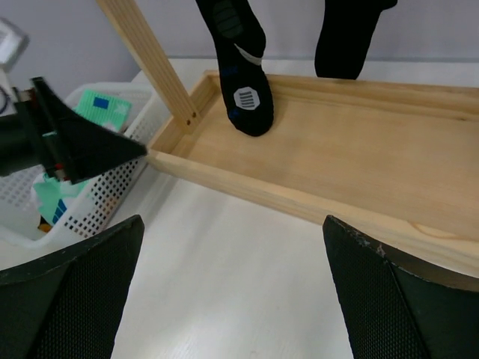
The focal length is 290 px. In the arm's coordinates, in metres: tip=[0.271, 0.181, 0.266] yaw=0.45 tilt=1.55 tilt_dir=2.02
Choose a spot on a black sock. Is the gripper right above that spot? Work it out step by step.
Black sock: pixel (236, 31)
Going straight down, the gripper lands at: (304, 330)
Gap right in the image ≈ -0.020 m
Gap up in the image ≈ 0.371 m
Image right, in the arm's axes = (cos(yaw), sin(yaw)) = (cos(0.45), sin(0.45)) = (0.900, 0.435)
Image up, in the arm's axes = (-sin(yaw), cos(yaw)) = (-0.435, 0.900)
Move = gap right * image right + gap up * image up = -0.020 * (0.900, 0.435) + 0.371 * (-0.435, 0.900) = (-0.179, 0.325) m
New position = tip + move = (0.271, 0.181) + (-0.179, 0.325) = (0.092, 0.506) m
Distance to move = sqrt((-0.179)^2 + 0.325^2) = 0.371 m
Lined up (within 0.02 m)? 0.371 >= 0.02, so no
